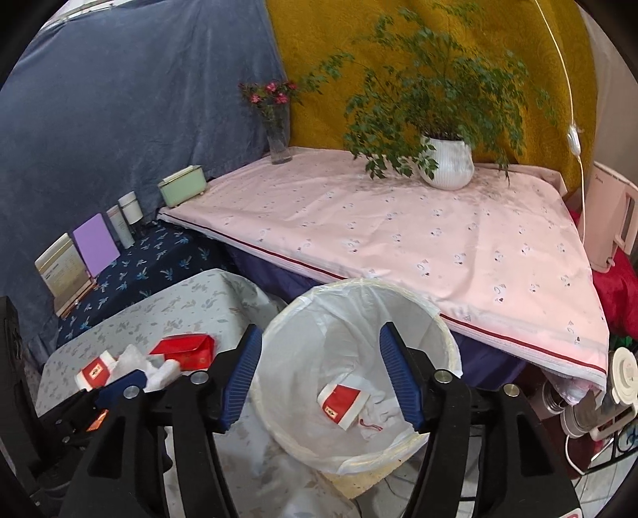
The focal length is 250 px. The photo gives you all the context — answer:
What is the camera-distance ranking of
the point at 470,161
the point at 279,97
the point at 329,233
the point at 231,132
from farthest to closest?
the point at 231,132
the point at 279,97
the point at 470,161
the point at 329,233

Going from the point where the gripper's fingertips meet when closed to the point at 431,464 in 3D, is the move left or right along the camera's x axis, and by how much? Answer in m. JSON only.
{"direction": "right", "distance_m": 0.027}

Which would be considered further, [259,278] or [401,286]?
[259,278]

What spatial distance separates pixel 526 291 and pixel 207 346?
47.7 cm

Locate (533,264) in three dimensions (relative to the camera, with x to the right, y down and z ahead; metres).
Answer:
(0.368, -0.006, 0.310)

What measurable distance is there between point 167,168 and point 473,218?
1.135 meters

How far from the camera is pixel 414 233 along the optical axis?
0.435 m

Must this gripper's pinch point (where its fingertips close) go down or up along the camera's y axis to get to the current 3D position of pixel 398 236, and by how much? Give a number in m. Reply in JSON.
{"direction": "up", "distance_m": 0.093}

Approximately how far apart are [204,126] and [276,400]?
112.3 cm

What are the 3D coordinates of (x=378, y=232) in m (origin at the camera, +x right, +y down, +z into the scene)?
(0.109, -0.068, 0.455)

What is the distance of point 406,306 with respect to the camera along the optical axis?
32.6 cm

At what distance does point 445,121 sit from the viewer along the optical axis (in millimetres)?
527

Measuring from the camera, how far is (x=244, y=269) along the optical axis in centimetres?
90.9

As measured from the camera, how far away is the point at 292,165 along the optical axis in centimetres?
96.9

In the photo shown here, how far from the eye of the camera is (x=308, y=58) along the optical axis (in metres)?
0.731

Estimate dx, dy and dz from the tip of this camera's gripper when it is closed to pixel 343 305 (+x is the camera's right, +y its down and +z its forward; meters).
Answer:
(0.034, 0.022, 0.249)

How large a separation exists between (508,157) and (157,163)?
1353mm

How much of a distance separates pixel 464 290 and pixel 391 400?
0.247 m

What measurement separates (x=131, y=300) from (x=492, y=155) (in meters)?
1.263

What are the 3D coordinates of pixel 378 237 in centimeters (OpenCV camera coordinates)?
(10.4, -5.6, 44.0)

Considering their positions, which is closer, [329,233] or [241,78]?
[329,233]

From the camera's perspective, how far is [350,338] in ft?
1.414

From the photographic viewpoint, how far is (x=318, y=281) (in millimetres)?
420

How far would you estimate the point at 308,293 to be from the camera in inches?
14.00

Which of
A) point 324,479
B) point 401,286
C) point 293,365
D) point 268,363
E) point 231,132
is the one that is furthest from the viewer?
point 231,132

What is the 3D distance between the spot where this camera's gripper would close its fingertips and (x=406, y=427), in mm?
193

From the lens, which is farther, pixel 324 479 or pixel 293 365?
pixel 293 365
